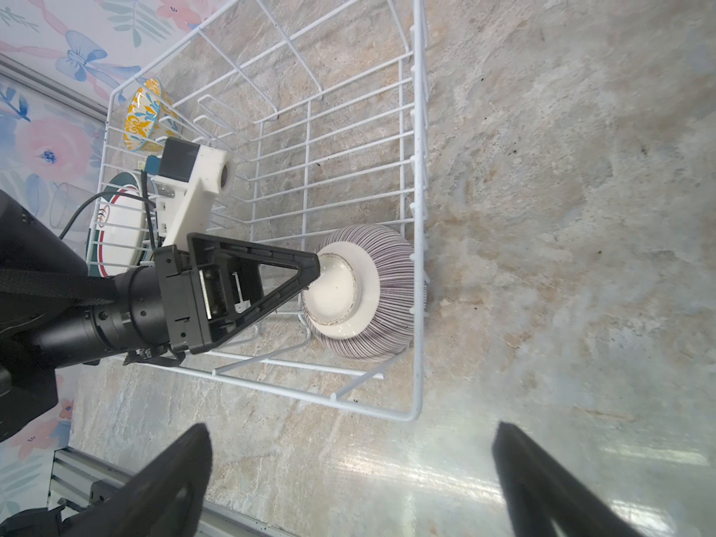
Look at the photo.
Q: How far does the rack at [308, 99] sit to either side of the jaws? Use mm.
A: Left: 50 mm
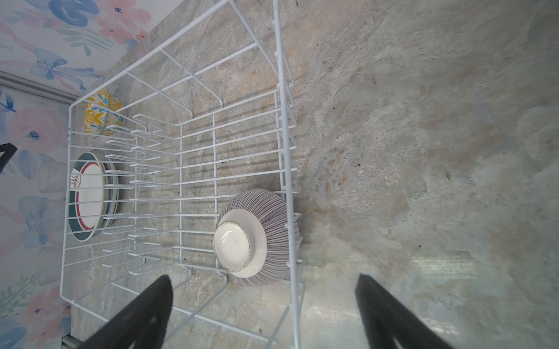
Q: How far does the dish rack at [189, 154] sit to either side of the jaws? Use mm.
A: Left: 138 mm
